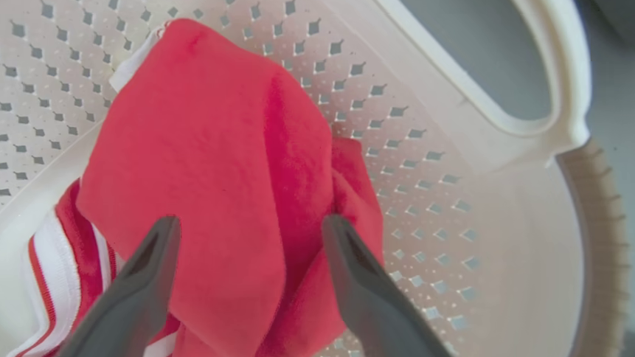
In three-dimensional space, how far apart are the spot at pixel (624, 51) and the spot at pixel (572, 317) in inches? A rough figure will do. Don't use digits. twelve inches
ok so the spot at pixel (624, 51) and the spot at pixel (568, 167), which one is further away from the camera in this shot the spot at pixel (624, 51)
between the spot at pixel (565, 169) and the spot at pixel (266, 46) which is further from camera the spot at pixel (266, 46)
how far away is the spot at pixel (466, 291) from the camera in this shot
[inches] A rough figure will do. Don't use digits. six inches
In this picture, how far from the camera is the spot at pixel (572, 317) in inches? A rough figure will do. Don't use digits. five inches
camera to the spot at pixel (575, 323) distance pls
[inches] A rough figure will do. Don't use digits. five inches
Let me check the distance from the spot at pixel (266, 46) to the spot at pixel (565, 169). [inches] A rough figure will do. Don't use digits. four inches
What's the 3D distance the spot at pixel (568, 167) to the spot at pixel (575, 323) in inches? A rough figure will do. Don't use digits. two inches
